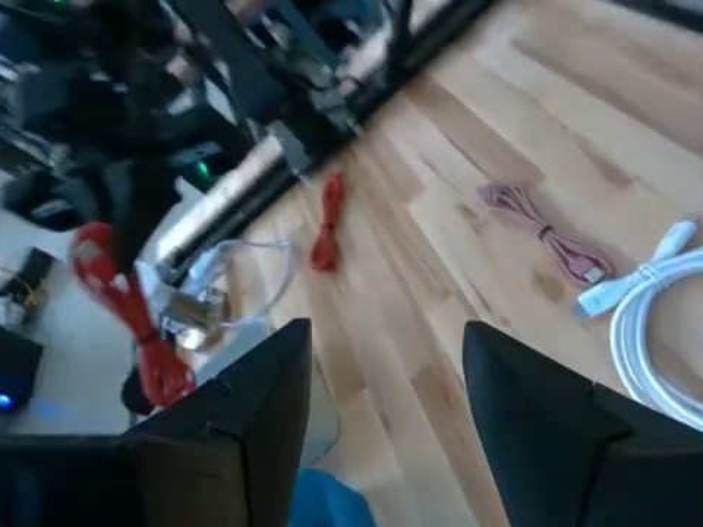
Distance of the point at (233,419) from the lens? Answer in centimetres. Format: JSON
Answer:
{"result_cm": 6.2}
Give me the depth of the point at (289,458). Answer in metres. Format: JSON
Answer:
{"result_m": 0.086}
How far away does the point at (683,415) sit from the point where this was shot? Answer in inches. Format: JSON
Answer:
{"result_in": 11.9}
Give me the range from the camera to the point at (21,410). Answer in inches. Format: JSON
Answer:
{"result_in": 123.4}
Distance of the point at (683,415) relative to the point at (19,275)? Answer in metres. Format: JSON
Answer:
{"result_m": 4.762}
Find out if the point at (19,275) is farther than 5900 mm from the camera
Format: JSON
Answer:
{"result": false}
